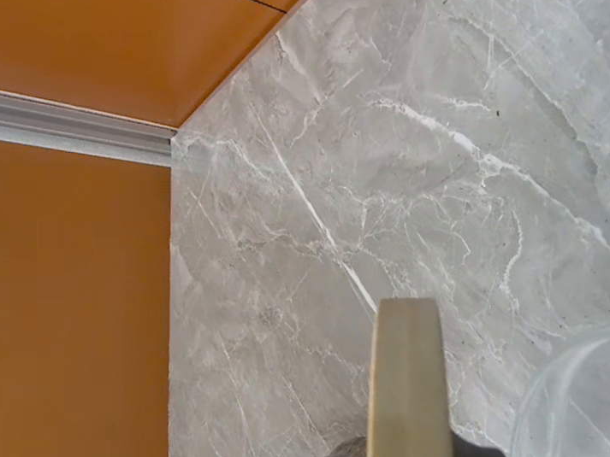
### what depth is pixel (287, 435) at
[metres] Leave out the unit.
0.492

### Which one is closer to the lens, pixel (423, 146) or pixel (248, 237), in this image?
pixel (423, 146)

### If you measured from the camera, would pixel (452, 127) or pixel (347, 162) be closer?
pixel (452, 127)

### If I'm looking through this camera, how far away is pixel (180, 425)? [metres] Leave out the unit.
0.719

